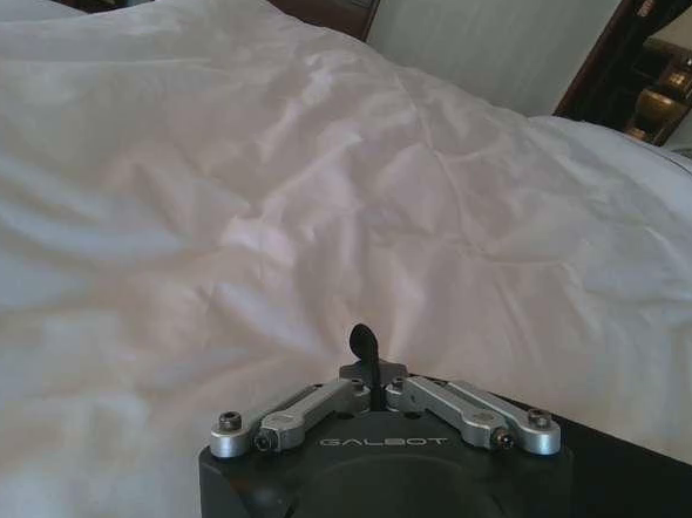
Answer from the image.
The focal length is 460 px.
As for the spot at pixel (389, 69) and the spot at pixel (65, 231), the farther away is the spot at pixel (389, 69).
The image puts the spot at pixel (667, 80) at a depth of 85.9 inches.
The range from the camera to the spot at pixel (658, 349) is 15.6 inches.
From the camera's viewpoint, the farther of the spot at pixel (388, 45) and the spot at pixel (135, 84) is the spot at pixel (388, 45).
The Euclidean distance from the spot at pixel (636, 174) to the spot at pixel (135, 84) measures 45.9 inches.
In camera coordinates, the spot at pixel (636, 174) has a depth of 45.0 inches.
